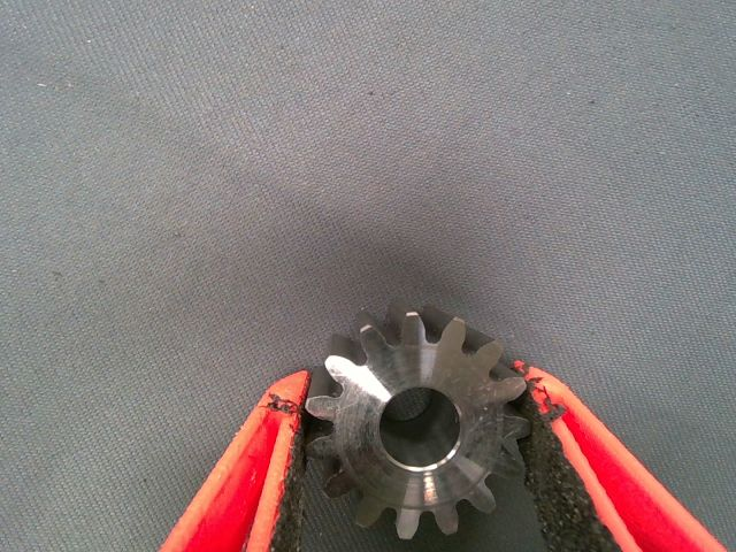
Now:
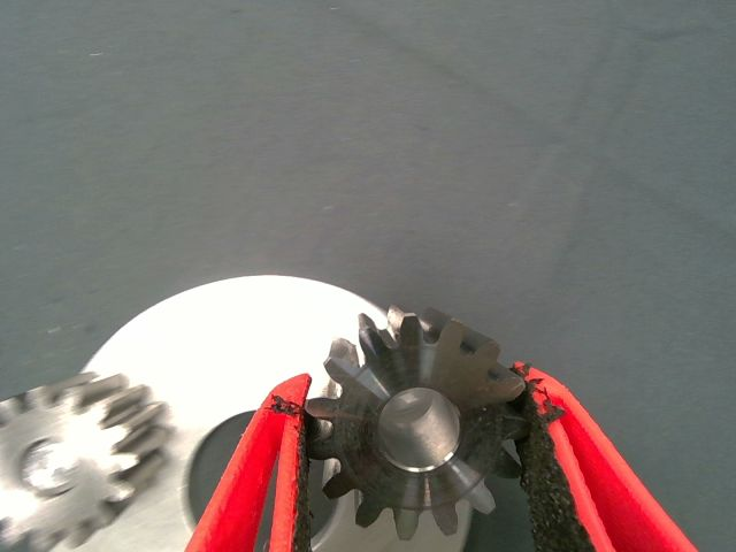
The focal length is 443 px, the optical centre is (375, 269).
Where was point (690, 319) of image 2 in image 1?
out of view
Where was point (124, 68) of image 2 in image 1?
[16, 358]
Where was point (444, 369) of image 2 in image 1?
moved
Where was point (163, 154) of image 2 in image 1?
[86, 493]
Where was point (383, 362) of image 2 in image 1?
moved
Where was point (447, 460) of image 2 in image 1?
moved
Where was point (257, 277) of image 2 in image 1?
out of view
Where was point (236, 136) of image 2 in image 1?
[202, 453]
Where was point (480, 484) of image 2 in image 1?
on the gripper
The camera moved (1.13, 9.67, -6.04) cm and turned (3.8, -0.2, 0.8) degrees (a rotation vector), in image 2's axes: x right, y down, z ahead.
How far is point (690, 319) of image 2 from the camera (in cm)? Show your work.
In image 1: out of view, so can't triangulate
Depth by eye ≈ 17.6 cm
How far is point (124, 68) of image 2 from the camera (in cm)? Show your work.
In image 1: (16, 358)
Lens distortion: small
Corrected for the turn = (16, 358) rotated by (-3.8, 0.2, -0.8) degrees = (14, 394)
Disparity in y = 394 − 68 = 326 px
Pixels from centre = 394 − 269 = 125 px
Depth = (focal length × move down − pixels from centre × move ahead) ÷ disparity = (443 × 9.67 − 125 × (-6.04)) ÷ 326 = (4283.81 − (-755)) ÷ 326 = 5038.81 ÷ 326 = 15.5 cm
